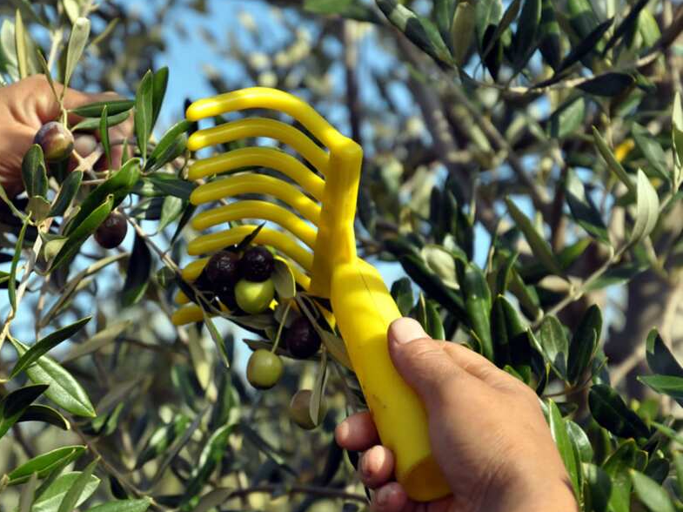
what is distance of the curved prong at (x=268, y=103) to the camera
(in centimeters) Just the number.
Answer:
71
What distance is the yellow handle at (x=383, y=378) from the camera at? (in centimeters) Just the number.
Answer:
66
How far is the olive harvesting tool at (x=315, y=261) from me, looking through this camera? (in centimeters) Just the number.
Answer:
72
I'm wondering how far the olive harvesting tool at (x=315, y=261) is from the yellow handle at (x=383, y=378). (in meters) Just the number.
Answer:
0.09
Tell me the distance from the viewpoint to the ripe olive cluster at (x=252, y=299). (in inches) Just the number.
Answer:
28
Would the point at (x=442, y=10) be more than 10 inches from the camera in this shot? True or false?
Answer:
true
